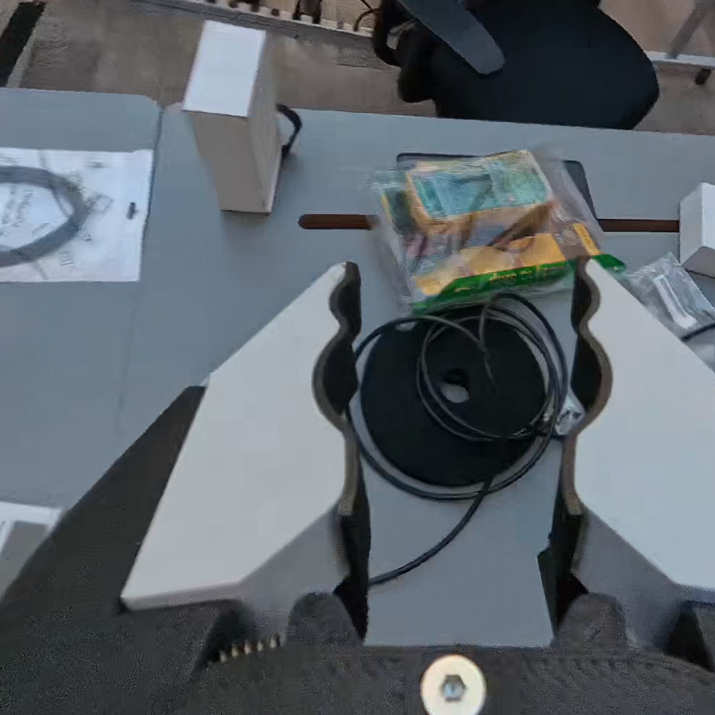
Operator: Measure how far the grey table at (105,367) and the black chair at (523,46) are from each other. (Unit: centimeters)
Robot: Around 103.7 cm
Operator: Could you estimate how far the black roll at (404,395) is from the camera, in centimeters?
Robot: Around 53.8 cm
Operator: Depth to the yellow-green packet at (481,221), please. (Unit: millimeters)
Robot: Around 539 mm
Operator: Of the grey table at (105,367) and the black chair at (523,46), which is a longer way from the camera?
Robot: The black chair
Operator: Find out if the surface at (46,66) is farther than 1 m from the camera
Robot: Yes
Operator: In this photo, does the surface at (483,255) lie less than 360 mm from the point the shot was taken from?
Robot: No
